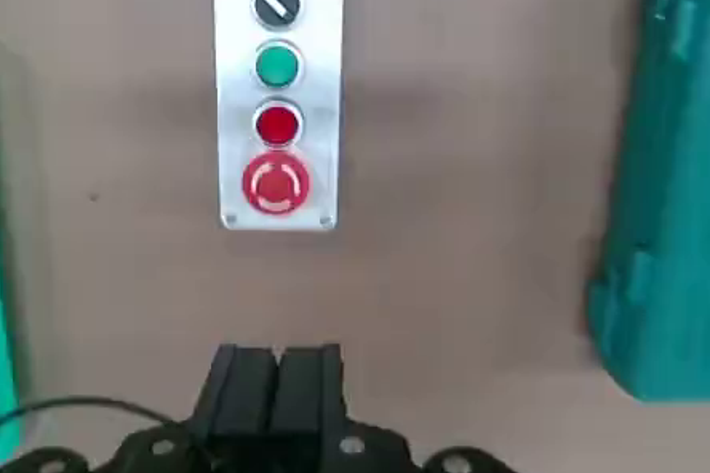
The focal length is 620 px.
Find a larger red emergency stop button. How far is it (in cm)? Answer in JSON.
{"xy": [275, 178], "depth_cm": 35.1}
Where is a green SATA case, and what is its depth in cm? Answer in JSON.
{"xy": [706, 306], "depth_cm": 39.5}
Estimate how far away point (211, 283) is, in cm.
46.9
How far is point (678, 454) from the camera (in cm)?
52.0
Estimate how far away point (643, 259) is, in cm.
39.6
